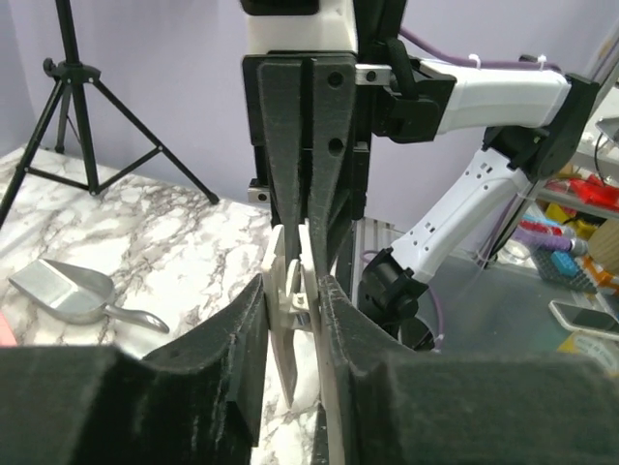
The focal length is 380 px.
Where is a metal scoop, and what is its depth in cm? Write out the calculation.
Pixel: (75, 294)
Edge pixels: (84, 323), (97, 271)
Apparent size = √((97 − 84)² + (323 − 271)²) = 54 px
Physical size ≈ 7.8 cm
Distance from the camera = focal length × physical size ÷ apparent size = 380 × 7.8 ÷ 54 = 54.9 cm
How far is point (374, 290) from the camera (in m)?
0.55
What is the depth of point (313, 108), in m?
0.19
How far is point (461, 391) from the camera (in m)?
0.03
